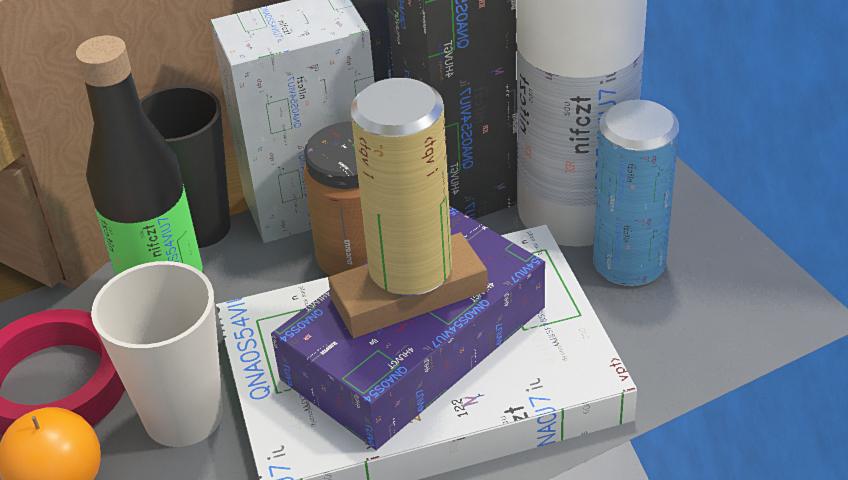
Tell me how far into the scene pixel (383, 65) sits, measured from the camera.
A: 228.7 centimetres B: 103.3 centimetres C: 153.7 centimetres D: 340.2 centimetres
B: 103.3 centimetres
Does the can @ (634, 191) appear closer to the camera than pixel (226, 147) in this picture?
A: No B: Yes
B: Yes
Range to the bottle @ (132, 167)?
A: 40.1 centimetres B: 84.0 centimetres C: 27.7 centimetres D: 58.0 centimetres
B: 84.0 centimetres
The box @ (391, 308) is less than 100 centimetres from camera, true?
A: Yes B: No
A: Yes
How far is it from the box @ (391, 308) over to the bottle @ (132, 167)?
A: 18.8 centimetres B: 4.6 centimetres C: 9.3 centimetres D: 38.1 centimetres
A: 18.8 centimetres
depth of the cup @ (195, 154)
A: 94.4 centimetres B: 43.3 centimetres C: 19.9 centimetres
A: 94.4 centimetres
